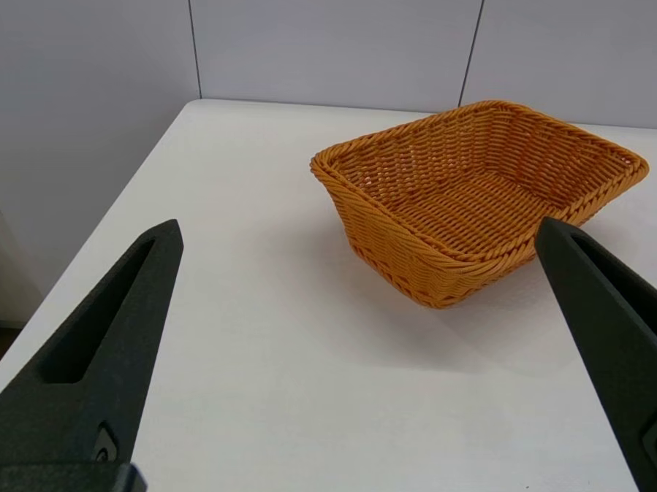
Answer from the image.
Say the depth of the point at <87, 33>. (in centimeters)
65.4 centimeters.
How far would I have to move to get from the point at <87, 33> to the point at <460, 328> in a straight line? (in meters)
About 0.632 meters apart.
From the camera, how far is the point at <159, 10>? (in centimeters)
63.0 centimeters or so.
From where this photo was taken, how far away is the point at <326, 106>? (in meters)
It's about 0.703 meters away.
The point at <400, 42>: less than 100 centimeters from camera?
Yes.
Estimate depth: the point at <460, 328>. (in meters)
It's roughly 0.385 meters from the lens.
